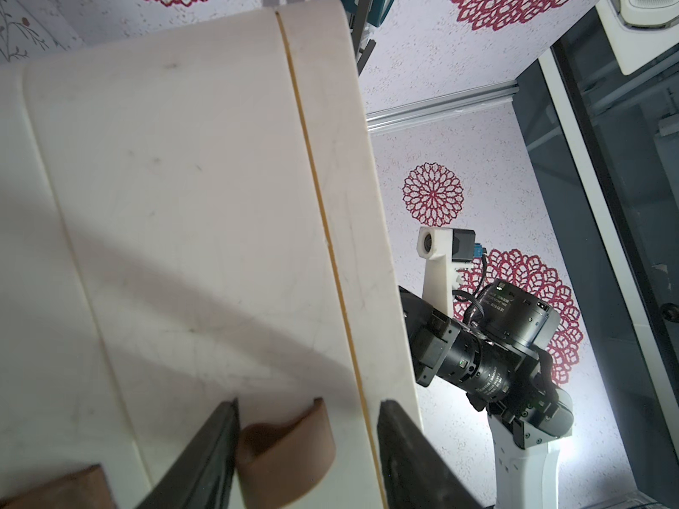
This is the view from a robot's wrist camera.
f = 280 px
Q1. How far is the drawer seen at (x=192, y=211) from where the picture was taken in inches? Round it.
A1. About 3 in.

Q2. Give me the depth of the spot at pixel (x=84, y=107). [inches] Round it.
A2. About 3 in.

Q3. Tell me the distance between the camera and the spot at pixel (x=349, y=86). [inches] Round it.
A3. About 3 in.

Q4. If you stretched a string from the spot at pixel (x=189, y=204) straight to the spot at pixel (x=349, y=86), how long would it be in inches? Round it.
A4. About 2 in.

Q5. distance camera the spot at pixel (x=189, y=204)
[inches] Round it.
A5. About 3 in.

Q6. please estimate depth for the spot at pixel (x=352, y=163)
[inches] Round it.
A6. About 4 in.

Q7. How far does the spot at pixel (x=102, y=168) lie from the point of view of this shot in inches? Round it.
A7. About 3 in.

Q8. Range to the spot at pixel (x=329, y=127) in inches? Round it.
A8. About 3 in.

